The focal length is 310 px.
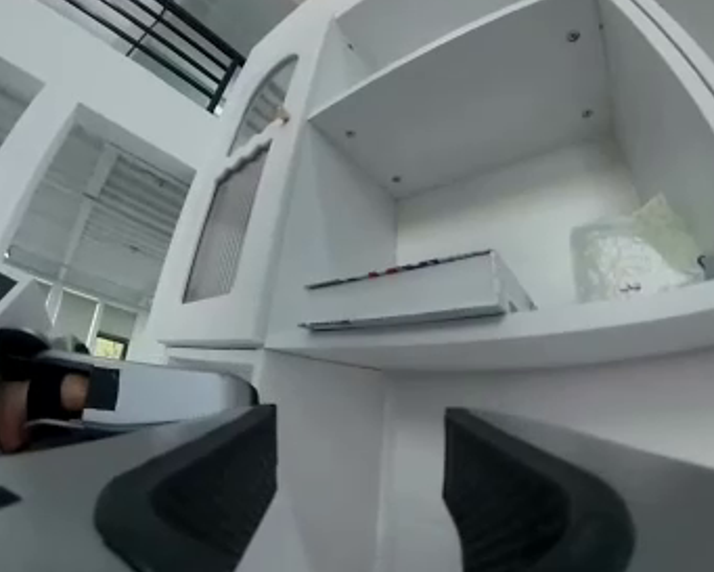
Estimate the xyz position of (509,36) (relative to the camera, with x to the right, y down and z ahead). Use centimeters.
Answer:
(16.3, -25.9, 25.2)

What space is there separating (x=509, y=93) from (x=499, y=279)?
0.292m

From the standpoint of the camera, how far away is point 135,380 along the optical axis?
124 millimetres

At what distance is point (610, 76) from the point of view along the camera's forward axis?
25.5 centimetres

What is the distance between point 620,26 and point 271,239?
41.1 cm

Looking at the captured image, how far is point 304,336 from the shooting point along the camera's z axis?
0.938ft

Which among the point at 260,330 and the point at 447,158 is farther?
the point at 447,158

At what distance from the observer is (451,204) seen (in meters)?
0.495

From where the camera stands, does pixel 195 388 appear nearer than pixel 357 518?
Yes

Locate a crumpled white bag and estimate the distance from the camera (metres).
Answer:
(635,256), 0.178 metres

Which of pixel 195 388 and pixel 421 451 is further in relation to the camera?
pixel 421 451

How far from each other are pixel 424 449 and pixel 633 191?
1.462 ft

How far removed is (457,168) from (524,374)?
1.048 feet

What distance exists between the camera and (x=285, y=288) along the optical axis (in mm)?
344

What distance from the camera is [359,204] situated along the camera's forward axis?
1.546 ft

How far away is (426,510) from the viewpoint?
0.392 meters

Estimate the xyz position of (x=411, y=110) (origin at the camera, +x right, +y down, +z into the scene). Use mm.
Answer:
(71, -228, 368)

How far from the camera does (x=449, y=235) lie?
0.485 m
